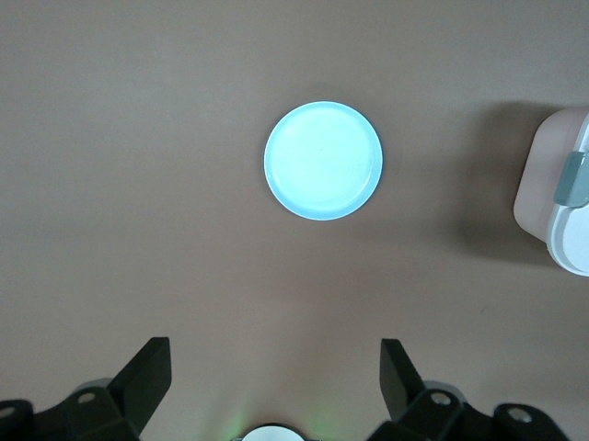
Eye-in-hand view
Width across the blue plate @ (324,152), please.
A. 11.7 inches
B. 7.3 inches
B.
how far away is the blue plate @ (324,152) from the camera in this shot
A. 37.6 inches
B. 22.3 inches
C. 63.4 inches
B.
